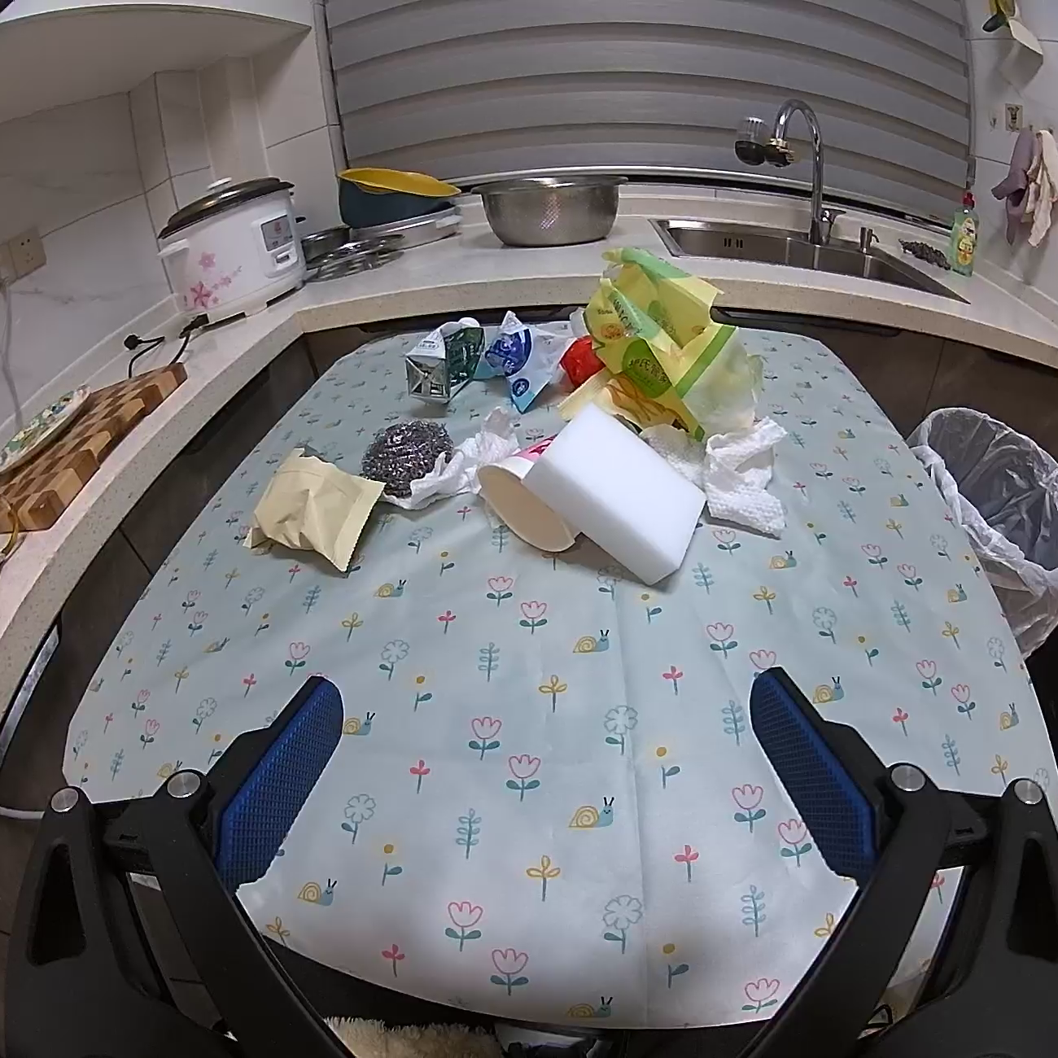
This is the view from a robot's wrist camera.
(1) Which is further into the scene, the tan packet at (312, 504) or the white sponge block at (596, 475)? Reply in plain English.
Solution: Seen from the camera, of the tan packet at (312, 504) and the white sponge block at (596, 475) the further one is the tan packet.
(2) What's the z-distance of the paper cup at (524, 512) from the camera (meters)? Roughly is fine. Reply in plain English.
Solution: The distance from the camera to the paper cup at (524, 512) is 0.32 m.
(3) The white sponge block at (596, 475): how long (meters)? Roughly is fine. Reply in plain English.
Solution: The true length of the white sponge block at (596, 475), not its pixel size, is 0.10 m.
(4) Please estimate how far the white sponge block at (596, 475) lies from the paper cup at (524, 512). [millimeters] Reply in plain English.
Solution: The actual distance between the white sponge block at (596, 475) and the paper cup at (524, 512) is close to 66 mm.
